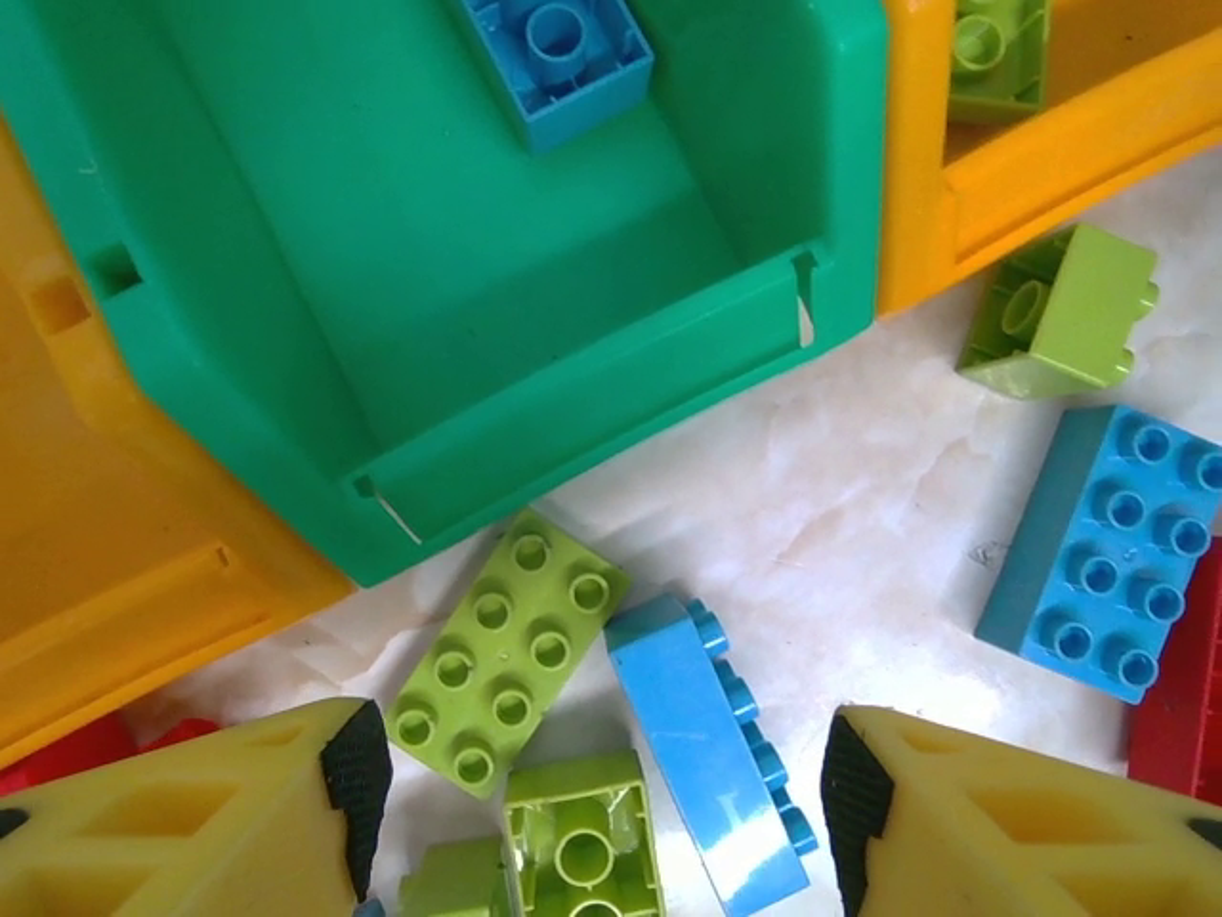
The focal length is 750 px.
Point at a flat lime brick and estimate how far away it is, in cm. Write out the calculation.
Position in the image: (501, 650)
Endpoints: (429, 767), (579, 543)
Size in pixels = √((579 − 429)² + (767 − 543)²) = 270 px
Actual size ≈ 6.3 cm
Depth = focal length × actual size ÷ size in pixels = 750 × 6.3 ÷ 270 = 17.5 cm
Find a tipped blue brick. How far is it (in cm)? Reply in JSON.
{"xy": [707, 765], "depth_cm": 15.8}
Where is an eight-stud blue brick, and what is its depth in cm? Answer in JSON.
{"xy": [1108, 554], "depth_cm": 17.3}
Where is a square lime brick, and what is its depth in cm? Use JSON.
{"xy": [1060, 316], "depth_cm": 15.9}
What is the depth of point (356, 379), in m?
0.18
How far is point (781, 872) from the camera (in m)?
0.16
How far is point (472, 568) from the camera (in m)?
0.19
